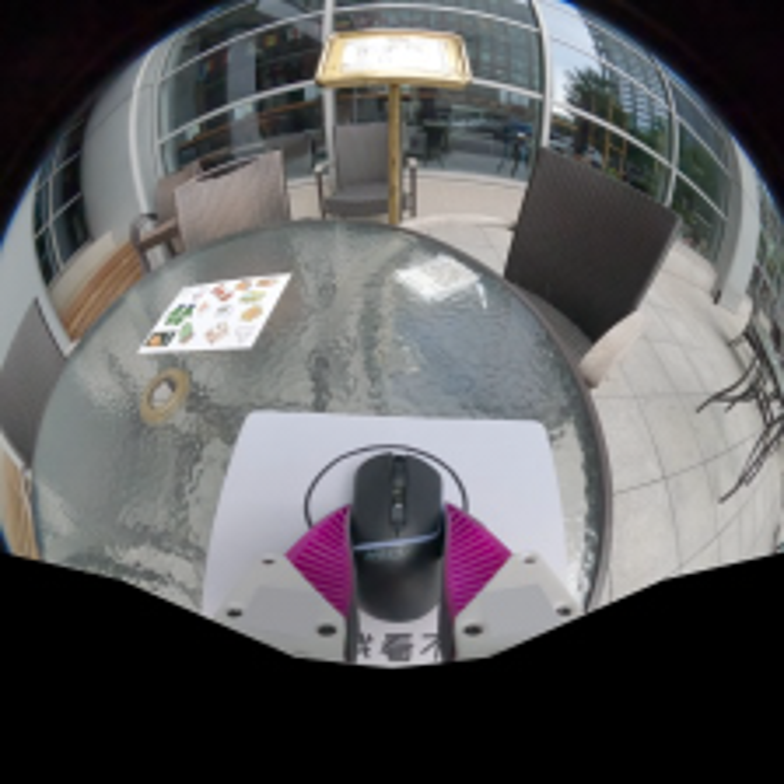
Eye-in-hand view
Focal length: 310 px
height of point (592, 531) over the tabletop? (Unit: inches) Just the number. 0.0
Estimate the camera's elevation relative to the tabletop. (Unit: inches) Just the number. 8.6
